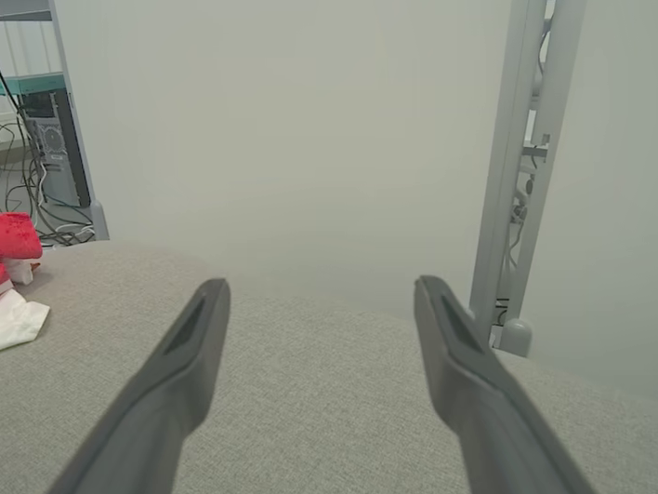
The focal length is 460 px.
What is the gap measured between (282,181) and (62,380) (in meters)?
0.511

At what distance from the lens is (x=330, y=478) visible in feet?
0.852

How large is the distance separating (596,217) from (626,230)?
0.115ft

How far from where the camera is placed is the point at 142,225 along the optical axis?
3.523 feet

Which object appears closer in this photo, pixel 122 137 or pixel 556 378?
pixel 556 378

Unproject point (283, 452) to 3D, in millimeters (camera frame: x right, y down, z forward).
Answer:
(-28, 124, 275)

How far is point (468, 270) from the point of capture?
2.156ft

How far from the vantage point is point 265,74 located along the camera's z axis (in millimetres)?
728

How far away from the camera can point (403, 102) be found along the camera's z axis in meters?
0.621

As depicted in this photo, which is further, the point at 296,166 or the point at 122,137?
the point at 122,137

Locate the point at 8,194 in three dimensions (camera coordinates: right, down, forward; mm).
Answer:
(-1436, -234, 2003)

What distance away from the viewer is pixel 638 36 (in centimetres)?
47.2

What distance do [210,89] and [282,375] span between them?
0.617 meters

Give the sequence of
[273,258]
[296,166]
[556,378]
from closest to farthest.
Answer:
[556,378]
[296,166]
[273,258]

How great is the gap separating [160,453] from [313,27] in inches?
26.67

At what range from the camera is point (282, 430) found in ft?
0.959

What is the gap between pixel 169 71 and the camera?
2.773 ft

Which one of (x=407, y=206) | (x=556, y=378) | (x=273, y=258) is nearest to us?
(x=556, y=378)

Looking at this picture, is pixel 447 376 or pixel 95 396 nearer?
pixel 447 376

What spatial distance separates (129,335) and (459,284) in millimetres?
454

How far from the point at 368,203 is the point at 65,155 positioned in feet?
4.935

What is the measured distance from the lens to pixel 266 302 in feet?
1.505

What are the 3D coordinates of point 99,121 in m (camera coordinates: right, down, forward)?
(-0.518, -0.283, 1.021)
